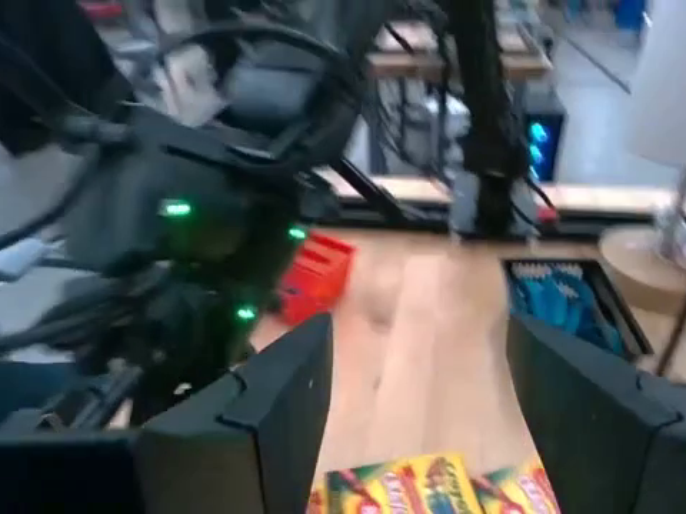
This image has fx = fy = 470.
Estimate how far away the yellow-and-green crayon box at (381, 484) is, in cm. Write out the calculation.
Physical size ≈ 10.5 cm
Edges: (327, 484), (470, 484)
Size in the image = 470 − 327 = 143 px
Depth = focal length × physical size ÷ size in the image = 470 × 10.5 ÷ 143 = 34.5 cm
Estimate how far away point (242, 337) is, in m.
0.262
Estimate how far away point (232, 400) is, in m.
0.064
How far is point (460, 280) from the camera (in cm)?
58.5
